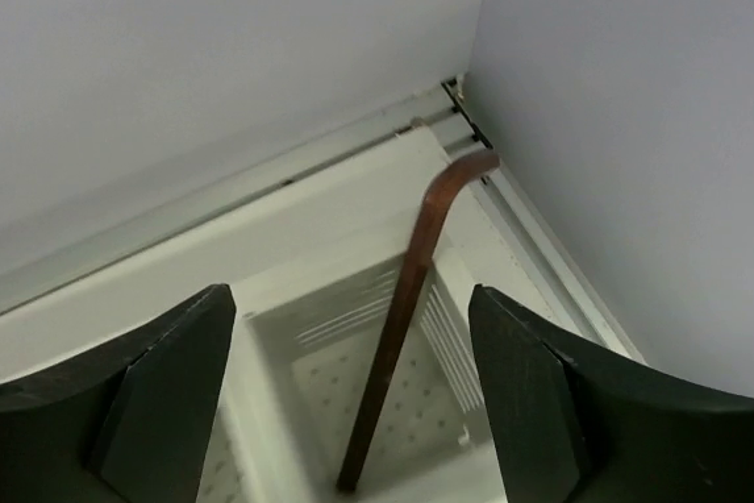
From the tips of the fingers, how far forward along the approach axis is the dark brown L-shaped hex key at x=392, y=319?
2.6 cm
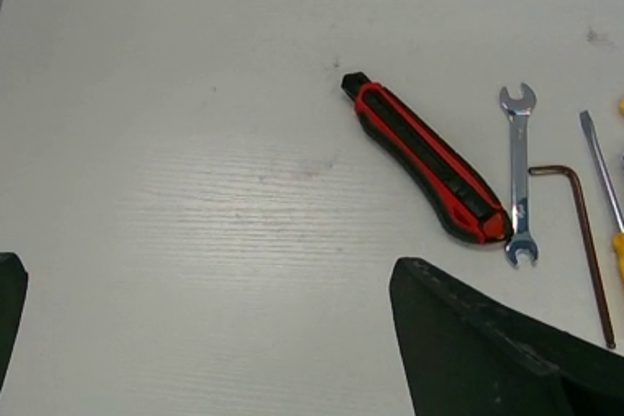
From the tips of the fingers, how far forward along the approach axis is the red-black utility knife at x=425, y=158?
21.9 cm
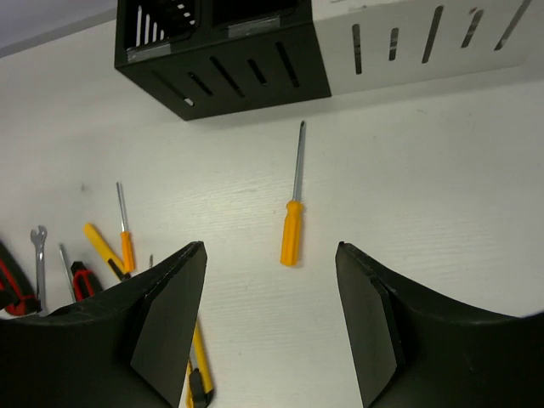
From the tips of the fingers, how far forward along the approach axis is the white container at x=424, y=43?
21.6 cm
